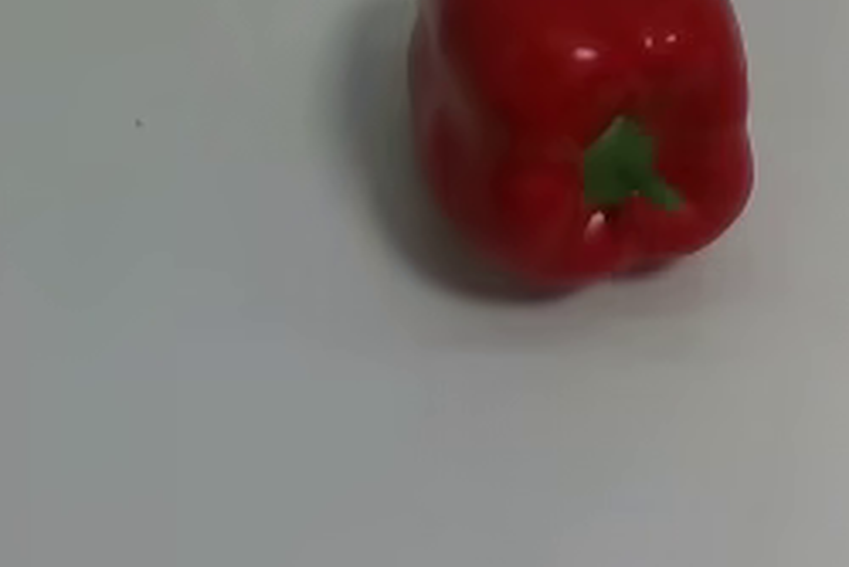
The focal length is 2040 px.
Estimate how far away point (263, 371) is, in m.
0.44
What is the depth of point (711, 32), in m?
0.43
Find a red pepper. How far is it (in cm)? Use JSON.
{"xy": [579, 76], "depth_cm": 41.9}
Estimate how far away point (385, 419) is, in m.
0.43
